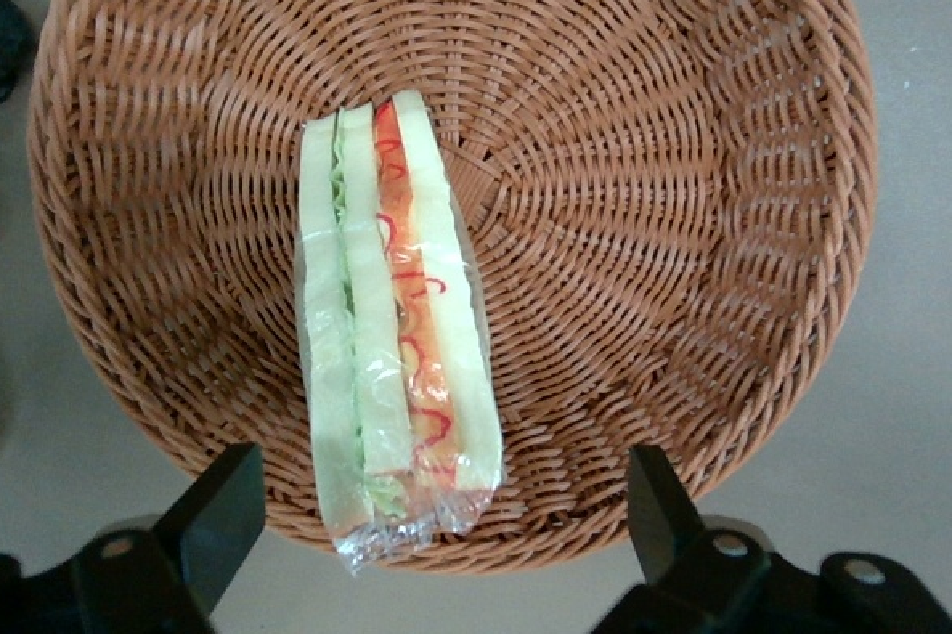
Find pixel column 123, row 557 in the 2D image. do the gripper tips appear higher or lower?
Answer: Higher.
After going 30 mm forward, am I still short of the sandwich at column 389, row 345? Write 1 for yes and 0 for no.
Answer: 0
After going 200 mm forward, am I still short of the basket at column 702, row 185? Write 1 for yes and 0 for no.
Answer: 0
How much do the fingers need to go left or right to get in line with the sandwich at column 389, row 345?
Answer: 18 mm left.
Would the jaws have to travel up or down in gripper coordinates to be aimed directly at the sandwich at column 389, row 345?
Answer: Up.
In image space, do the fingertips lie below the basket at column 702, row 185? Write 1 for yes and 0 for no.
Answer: 1.
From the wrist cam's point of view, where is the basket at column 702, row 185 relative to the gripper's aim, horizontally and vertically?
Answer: 96 mm right, 66 mm up.
